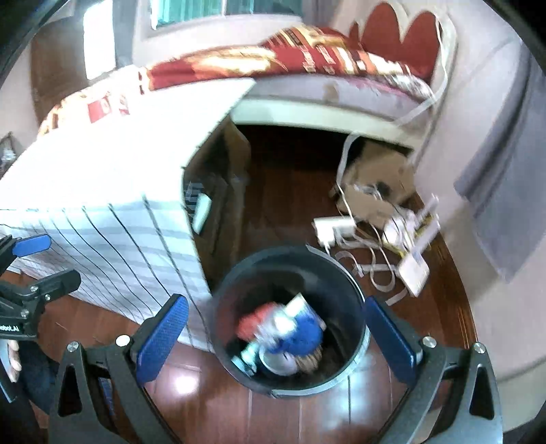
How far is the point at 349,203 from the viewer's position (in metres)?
0.714

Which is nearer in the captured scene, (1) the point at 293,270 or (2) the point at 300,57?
(1) the point at 293,270

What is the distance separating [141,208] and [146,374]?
0.157m

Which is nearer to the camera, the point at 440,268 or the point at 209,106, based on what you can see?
the point at 209,106

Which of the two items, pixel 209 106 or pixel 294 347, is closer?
pixel 209 106

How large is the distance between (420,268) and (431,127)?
0.578 m

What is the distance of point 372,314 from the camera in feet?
0.302

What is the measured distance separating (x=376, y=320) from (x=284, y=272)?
0.311m

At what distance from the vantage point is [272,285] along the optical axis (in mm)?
421

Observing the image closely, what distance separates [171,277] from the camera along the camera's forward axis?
26.7cm

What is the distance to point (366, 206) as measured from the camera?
695mm

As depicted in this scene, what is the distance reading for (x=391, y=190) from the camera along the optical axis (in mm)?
775

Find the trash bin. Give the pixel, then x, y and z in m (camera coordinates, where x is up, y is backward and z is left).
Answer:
(355, 290), at (-0.088, -0.311, -0.127)

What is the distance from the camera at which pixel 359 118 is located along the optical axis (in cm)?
62.9

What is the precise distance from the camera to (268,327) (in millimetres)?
371

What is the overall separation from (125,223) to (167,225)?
55 mm

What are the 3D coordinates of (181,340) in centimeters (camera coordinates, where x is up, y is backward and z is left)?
(-26.3, -44.4, 24.0)

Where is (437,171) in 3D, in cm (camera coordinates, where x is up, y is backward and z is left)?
(25.8, -63.0, -65.6)
